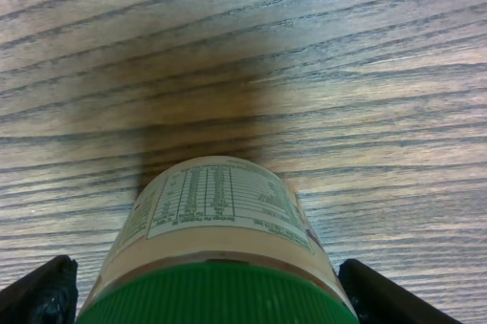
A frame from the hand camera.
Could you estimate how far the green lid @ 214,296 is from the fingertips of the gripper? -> approx. 1.6 in
